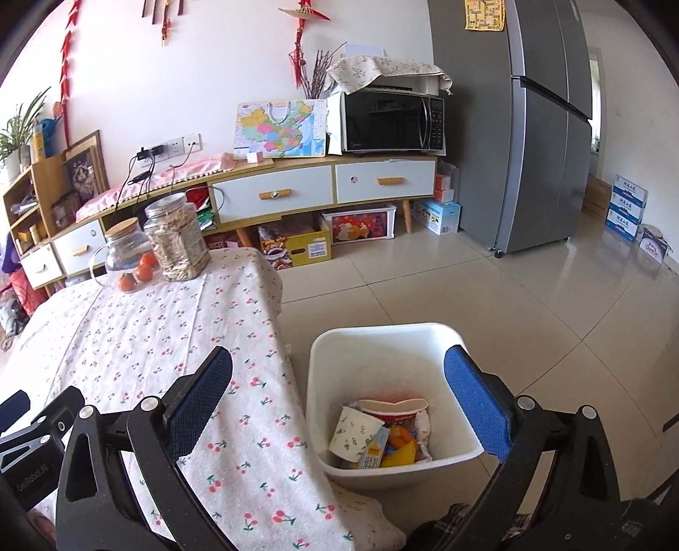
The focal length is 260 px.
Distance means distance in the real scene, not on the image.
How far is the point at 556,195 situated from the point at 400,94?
88.7 centimetres

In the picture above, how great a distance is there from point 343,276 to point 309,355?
37.4 centimetres

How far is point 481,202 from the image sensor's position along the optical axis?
3.428ft

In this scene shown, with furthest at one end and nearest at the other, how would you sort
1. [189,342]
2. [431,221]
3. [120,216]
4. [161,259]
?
[431,221] > [120,216] > [161,259] > [189,342]

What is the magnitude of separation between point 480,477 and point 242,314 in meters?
0.549

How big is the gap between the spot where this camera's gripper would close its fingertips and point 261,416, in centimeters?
15.8

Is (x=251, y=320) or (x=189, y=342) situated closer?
(x=189, y=342)

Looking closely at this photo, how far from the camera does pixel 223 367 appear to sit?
0.095 metres

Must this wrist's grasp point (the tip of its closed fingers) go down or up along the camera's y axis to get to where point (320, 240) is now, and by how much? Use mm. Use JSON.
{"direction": "up", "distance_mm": 181}

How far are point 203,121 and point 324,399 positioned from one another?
1.210m

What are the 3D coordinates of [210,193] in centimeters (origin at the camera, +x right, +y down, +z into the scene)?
(-48.6, -31.3, 86.7)

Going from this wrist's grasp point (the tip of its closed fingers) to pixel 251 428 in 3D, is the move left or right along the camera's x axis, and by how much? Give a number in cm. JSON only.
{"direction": "left", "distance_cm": 8.6}

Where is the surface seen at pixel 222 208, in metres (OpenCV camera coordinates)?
(-0.449, -0.262, 0.908)

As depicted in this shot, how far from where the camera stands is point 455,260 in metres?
1.040

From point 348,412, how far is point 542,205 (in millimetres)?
1198

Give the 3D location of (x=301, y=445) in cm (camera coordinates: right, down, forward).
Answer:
(-3.4, 15.0, 19.6)

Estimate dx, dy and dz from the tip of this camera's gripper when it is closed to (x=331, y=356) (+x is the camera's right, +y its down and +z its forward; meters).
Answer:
(-0.014, 0.085, 0.259)

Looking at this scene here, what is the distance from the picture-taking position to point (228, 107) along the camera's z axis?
0.923 meters

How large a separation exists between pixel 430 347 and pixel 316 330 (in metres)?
0.416

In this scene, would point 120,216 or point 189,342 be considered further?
point 120,216

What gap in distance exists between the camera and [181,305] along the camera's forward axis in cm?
36.4

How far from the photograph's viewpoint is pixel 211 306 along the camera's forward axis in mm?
363

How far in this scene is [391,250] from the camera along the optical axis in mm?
1119

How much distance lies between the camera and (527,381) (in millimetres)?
522

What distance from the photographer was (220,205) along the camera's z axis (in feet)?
2.950

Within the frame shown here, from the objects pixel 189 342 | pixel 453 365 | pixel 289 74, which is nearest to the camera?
pixel 453 365

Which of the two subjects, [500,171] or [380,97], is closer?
[380,97]
